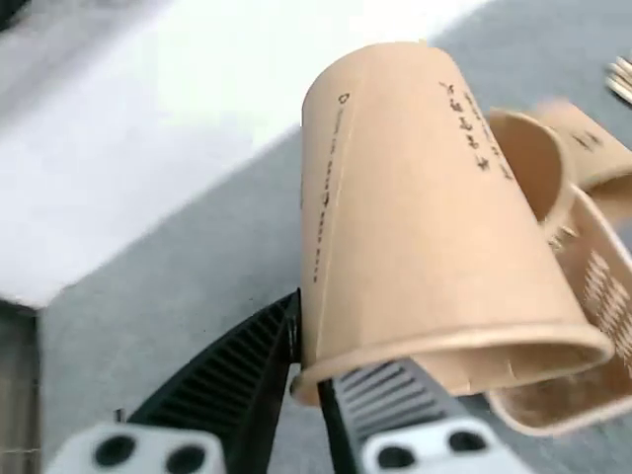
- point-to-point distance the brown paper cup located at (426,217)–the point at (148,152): 43.8 cm.
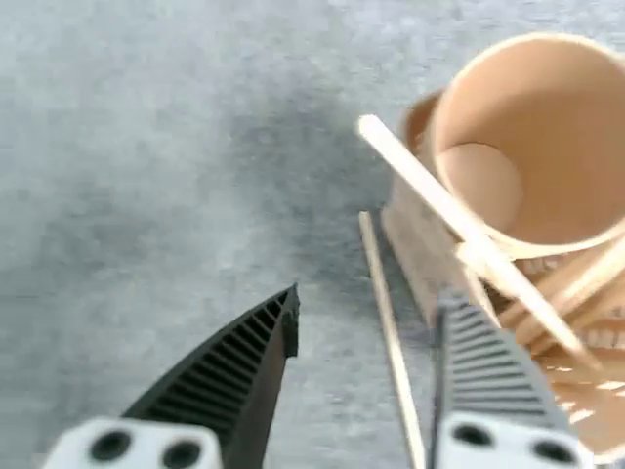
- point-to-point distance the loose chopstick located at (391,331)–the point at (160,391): 23.5 cm.
